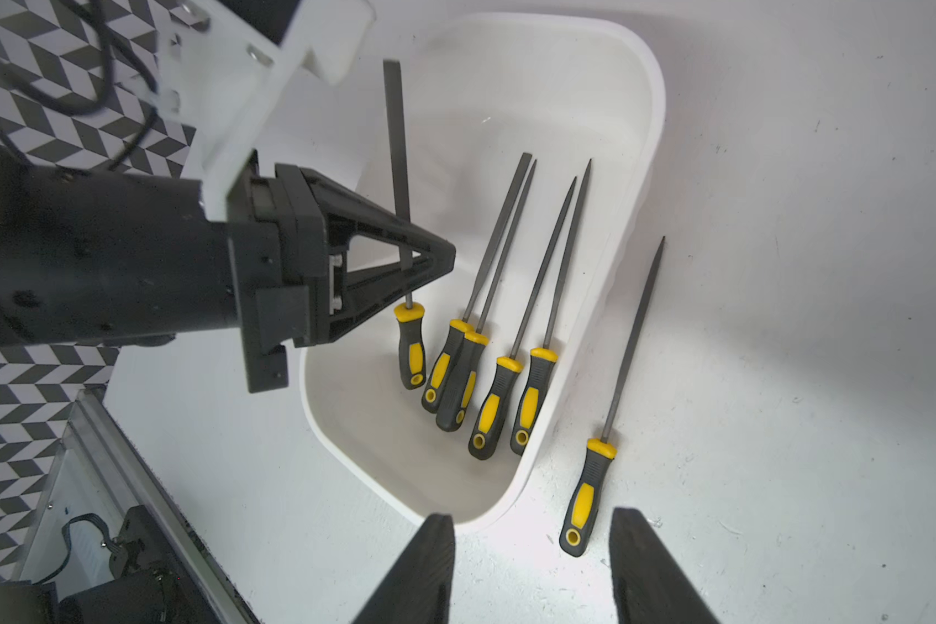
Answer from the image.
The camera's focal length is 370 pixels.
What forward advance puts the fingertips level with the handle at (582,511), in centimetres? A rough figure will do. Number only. 7
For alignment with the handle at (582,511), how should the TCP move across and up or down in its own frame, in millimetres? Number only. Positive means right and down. 41, 96
